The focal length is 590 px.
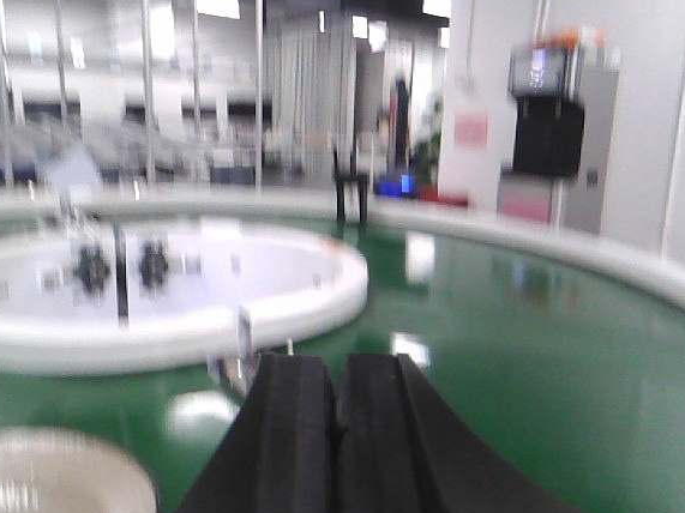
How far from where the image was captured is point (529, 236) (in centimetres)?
131.9

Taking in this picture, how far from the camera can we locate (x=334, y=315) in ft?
2.52

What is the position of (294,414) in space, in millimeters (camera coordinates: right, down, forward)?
(-8, 25, 95)

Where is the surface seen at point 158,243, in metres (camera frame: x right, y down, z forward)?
(-0.353, -0.024, 1.131)

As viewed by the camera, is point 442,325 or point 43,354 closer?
point 43,354

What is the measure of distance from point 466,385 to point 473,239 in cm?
79.2

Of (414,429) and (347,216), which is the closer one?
(414,429)

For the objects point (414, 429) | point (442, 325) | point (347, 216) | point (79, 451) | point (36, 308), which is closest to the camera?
point (414, 429)

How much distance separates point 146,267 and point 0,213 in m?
0.57

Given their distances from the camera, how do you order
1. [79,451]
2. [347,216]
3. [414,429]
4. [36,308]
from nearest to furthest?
[414,429], [79,451], [36,308], [347,216]

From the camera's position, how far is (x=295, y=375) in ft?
0.35

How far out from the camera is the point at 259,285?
3.792 ft

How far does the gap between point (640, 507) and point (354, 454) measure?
429mm

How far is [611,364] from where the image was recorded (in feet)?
2.26

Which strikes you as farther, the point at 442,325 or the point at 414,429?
the point at 442,325

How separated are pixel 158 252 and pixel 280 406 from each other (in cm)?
108.4

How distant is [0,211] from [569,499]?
56.42 inches

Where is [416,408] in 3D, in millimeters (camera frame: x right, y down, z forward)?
(12, 25, 99)

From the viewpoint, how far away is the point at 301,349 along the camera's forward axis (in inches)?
28.18

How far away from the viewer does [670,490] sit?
1.494ft

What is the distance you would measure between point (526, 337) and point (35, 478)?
575 millimetres

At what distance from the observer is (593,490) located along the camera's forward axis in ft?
1.48

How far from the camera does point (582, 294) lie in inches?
37.90
